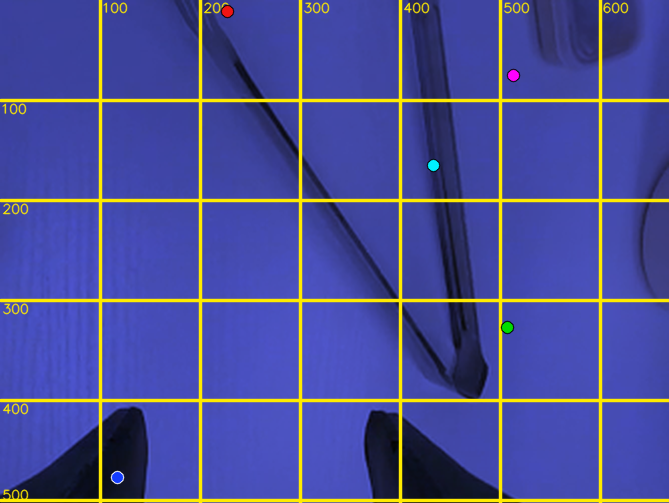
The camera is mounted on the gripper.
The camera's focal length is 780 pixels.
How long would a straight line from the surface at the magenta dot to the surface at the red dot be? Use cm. 15.5 cm.
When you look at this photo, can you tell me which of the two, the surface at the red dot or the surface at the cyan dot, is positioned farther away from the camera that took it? The surface at the cyan dot.
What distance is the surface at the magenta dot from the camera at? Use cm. 40.6 cm.
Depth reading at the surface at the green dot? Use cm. 42.8 cm.
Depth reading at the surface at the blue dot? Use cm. 11.3 cm.
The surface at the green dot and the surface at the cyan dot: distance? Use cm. 10.2 cm.
